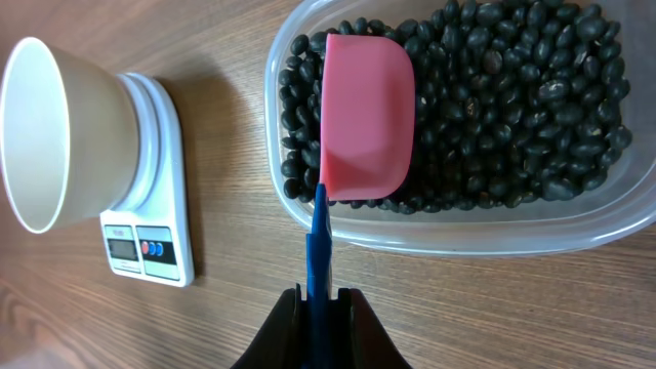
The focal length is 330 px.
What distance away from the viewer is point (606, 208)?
10.5cm

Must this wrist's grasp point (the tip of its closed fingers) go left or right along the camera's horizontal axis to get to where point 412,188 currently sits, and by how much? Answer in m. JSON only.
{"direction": "right", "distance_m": 0.041}

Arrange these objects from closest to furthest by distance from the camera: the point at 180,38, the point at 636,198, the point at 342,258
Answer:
the point at 636,198 < the point at 342,258 < the point at 180,38

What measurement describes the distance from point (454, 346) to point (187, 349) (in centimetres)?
28.1

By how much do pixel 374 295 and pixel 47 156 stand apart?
1.199 ft

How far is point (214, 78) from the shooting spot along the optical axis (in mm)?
303

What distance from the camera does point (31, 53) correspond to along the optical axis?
0.961ft

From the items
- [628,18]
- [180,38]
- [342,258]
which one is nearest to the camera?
[628,18]

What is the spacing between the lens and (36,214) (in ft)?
1.030

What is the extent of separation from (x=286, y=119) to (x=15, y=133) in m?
0.345

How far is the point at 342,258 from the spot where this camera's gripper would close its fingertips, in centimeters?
14.4

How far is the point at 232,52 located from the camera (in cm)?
28.9

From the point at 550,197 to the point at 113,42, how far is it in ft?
1.566

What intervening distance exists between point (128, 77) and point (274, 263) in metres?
0.228

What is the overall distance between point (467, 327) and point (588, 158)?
0.377 ft

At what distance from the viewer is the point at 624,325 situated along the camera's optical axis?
154mm

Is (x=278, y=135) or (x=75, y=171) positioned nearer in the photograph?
(x=278, y=135)

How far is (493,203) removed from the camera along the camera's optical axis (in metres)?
0.145

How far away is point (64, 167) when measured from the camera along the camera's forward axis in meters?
0.354

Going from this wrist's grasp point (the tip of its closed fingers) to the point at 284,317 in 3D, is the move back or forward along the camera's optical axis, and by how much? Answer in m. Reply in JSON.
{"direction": "back", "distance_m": 0.021}

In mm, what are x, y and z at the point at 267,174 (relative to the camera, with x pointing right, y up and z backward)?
(-47, 8, -274)

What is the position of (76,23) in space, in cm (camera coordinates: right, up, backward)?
(-34.4, 22.3, -45.7)

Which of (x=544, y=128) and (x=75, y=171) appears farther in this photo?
(x=75, y=171)

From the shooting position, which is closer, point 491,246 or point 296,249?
point 491,246

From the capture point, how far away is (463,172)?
152 millimetres

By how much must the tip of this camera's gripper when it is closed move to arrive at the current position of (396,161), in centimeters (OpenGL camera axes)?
(2.8, 4.4, -3.6)

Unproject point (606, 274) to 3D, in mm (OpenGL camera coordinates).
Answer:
(134, -43, -157)
